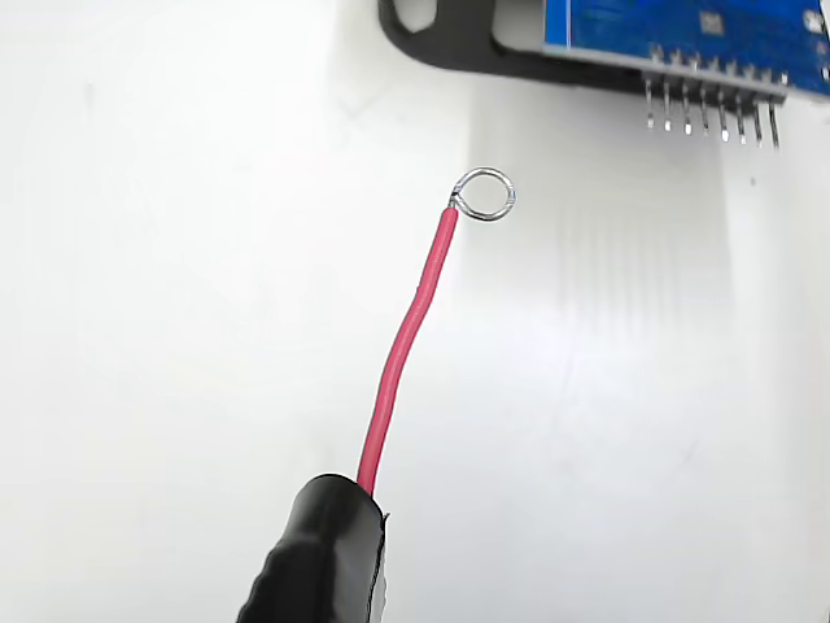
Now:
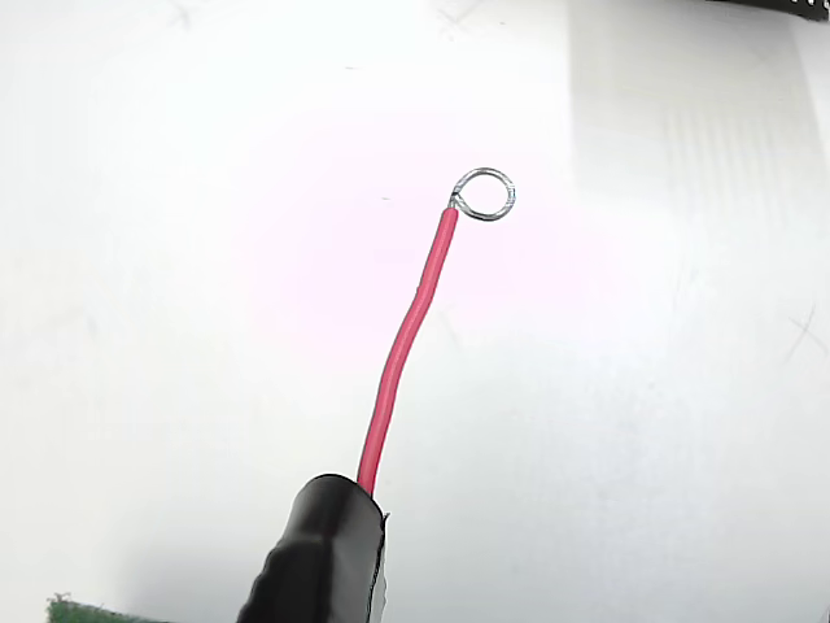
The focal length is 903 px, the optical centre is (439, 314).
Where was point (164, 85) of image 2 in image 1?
[59, 162]
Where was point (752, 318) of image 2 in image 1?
[641, 452]
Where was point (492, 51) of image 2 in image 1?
[392, 139]
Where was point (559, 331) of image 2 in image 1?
[436, 462]
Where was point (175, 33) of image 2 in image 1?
[74, 101]
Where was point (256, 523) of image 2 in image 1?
out of view
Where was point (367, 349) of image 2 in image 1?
[243, 470]
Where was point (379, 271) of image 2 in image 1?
[258, 388]
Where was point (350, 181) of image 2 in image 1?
[235, 285]
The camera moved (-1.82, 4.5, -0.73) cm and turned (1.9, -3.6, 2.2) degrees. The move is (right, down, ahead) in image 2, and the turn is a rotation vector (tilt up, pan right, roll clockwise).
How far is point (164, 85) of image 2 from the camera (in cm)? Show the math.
Same point in image 1: (59, 162)
Lens distortion: too large to triangulate
Depth by eye ≈ 30.8 cm
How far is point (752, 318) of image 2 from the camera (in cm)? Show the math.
Same point in image 1: (641, 452)
Lens distortion: too large to triangulate
Depth by eye ≈ 25.7 cm
